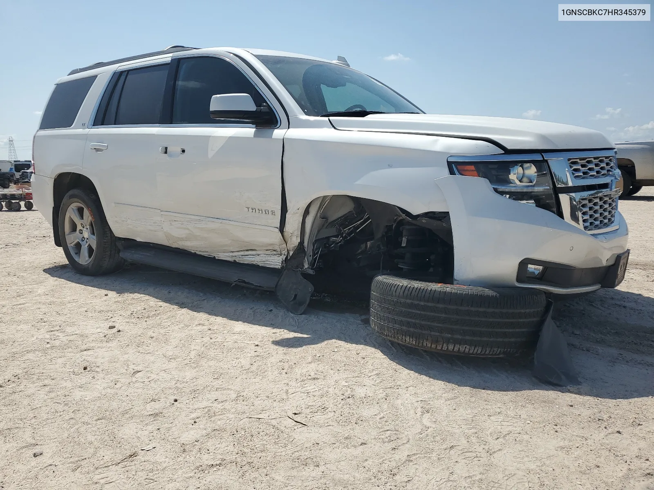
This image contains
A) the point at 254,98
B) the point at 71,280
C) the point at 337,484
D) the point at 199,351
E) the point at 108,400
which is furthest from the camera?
the point at 71,280

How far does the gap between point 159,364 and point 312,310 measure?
1276mm

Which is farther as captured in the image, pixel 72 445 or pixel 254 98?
pixel 254 98

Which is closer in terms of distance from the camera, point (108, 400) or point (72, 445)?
point (72, 445)

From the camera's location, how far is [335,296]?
451 centimetres

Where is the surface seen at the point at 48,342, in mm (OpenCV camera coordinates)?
(-1875, 659, 3684)

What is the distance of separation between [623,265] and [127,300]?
3.80 metres

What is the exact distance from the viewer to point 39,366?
129 inches

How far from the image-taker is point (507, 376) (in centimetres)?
304

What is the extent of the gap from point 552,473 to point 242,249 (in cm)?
274

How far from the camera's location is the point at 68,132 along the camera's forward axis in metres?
5.50

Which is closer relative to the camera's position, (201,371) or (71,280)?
(201,371)

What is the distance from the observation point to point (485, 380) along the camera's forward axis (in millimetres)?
2977

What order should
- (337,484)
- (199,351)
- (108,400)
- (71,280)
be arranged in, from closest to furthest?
(337,484), (108,400), (199,351), (71,280)

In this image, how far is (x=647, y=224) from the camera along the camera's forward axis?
861cm

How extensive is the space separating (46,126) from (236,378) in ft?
14.2

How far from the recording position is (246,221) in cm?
404

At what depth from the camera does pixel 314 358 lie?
10.8ft

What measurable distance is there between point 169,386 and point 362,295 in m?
1.82

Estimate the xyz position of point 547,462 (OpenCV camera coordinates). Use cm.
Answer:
(88, 87, 219)

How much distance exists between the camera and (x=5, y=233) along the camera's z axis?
9133 mm

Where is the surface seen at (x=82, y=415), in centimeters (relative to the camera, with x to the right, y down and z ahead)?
(-119, 83, 267)

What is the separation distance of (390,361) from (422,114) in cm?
168
